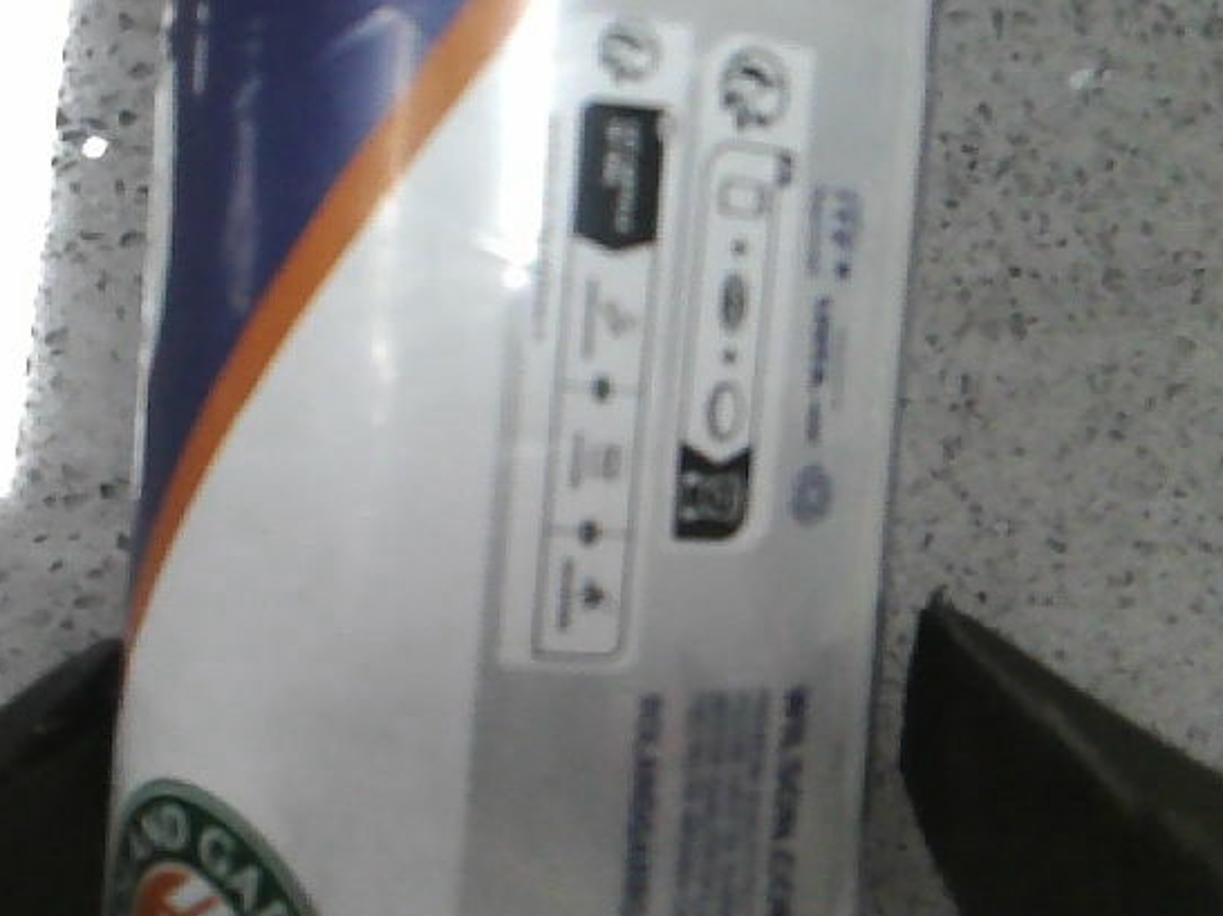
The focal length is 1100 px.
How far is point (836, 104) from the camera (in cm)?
8.4
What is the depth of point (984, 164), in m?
0.165
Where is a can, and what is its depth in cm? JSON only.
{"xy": [536, 207], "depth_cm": 7.6}
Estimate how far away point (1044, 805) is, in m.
0.089
